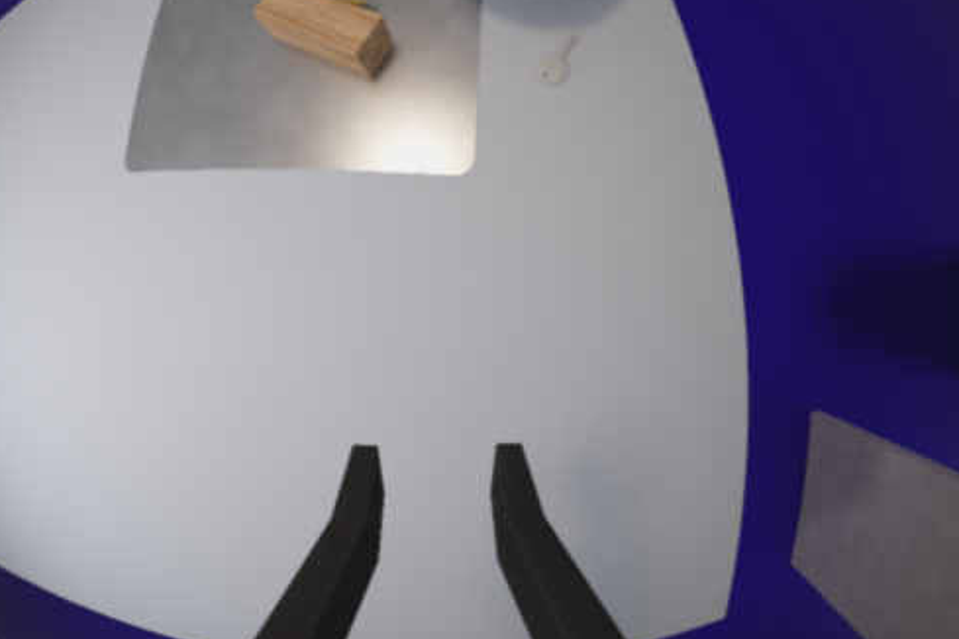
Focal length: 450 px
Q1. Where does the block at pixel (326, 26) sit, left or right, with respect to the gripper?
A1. left

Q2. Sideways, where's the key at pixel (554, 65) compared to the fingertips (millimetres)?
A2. 100 millimetres right

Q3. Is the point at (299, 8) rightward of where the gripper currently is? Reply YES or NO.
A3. NO

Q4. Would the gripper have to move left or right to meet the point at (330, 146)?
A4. left

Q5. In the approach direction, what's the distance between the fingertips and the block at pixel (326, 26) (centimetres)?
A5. 30 centimetres

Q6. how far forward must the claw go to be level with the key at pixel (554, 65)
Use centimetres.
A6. 31 centimetres

